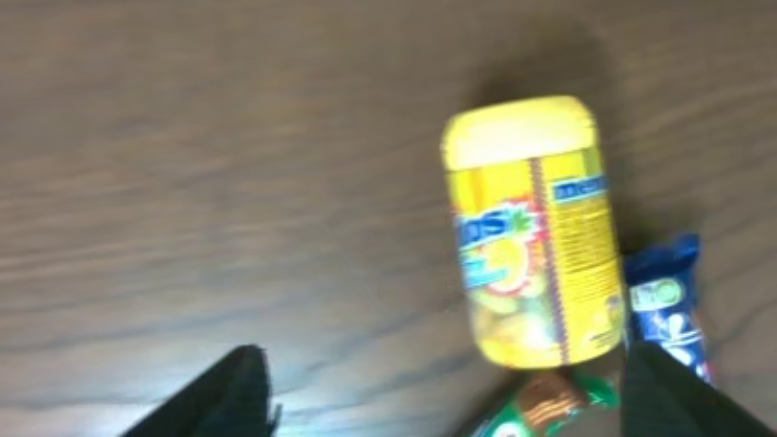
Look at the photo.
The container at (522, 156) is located 12.2 centimetres from the end effector's fingertips.
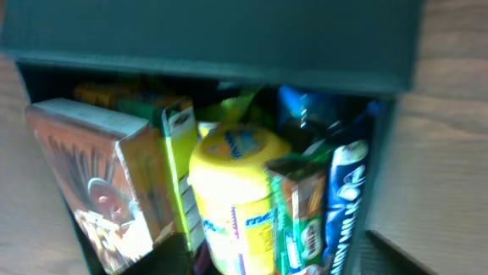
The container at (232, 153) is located 6.5 centimetres from the end effector's fingertips.
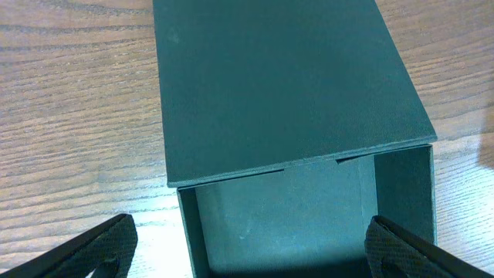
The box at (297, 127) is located 10.5 centimetres from the end effector's fingertips.
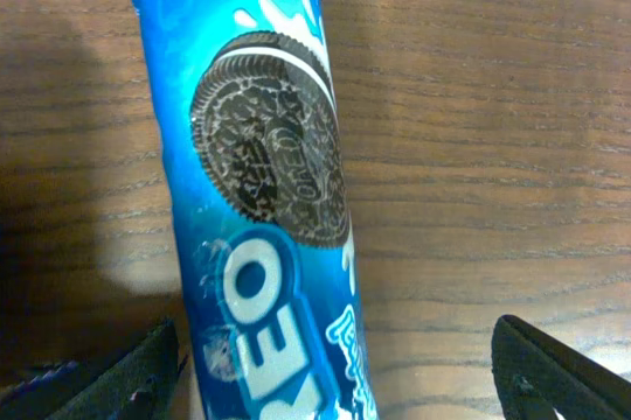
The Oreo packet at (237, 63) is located 6.9 centimetres from the end effector's fingertips.
